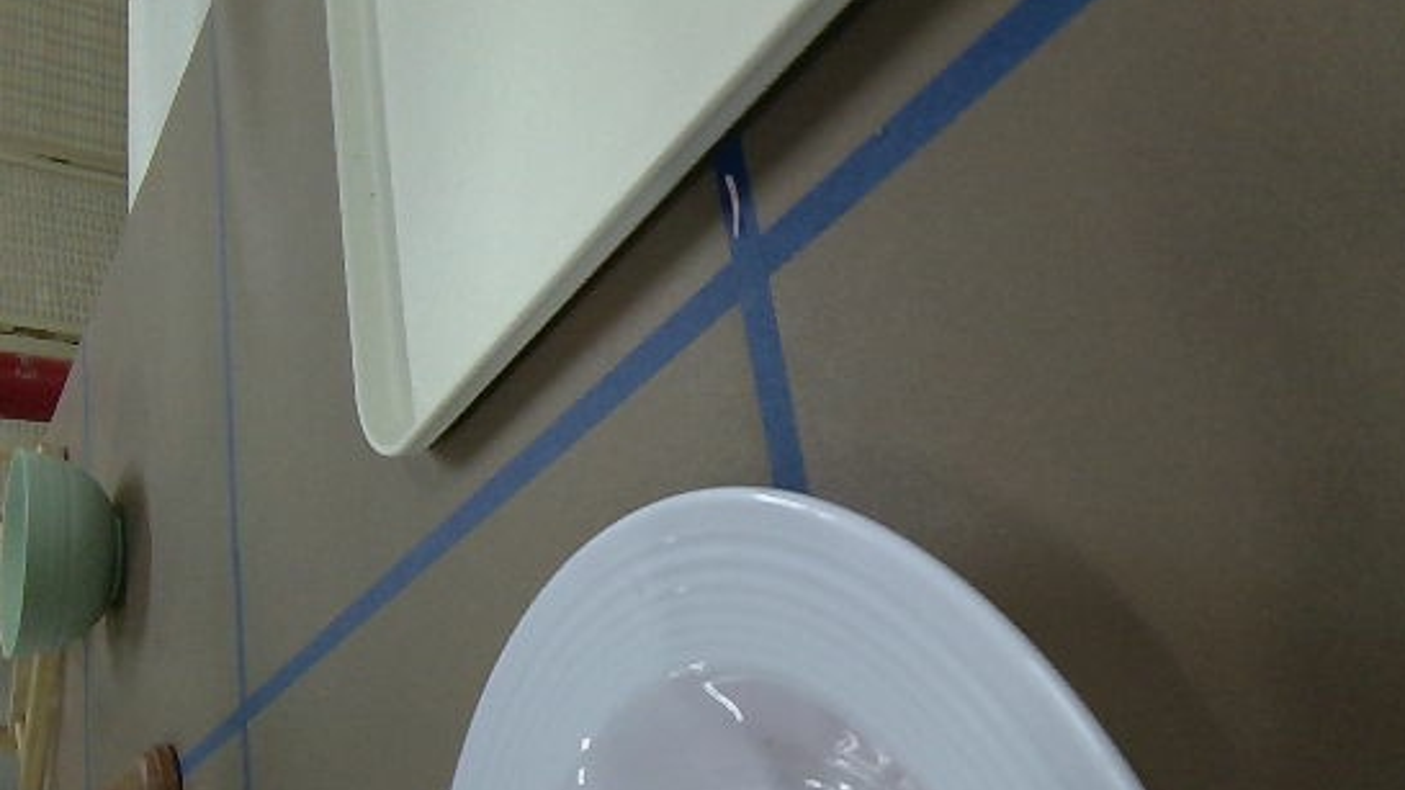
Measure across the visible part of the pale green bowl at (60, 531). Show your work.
Actual span: about 11.8 cm
Edge pixels: (61, 461), (61, 647)
Span in pixels = 647 - 461 = 186 px
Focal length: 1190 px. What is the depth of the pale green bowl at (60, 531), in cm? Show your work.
Depth = focal length * actual span / span in pixels = 1190 * 11.8 / 186 = 75.5 cm
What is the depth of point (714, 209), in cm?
26.4
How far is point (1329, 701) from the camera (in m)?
0.152
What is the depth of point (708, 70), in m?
0.263
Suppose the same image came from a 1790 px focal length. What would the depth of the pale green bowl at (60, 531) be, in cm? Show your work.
Depth = focal length * actual span / span in pixels = 1790 * 11.8 / 186 = 113.6 cm
